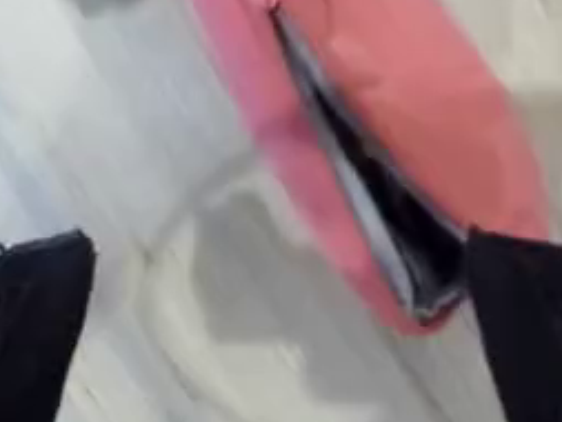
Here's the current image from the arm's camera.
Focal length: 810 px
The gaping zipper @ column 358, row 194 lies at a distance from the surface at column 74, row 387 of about 197mm.
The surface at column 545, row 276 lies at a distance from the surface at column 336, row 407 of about 240mm.
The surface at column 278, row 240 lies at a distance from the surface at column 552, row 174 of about 123mm.
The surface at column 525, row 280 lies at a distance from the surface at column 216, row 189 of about 228mm.
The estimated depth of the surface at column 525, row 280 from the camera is 159mm.
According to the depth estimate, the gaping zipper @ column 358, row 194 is 277mm from the camera.
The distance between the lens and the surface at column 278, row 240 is 372mm.
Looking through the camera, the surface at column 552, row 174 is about 351mm away.
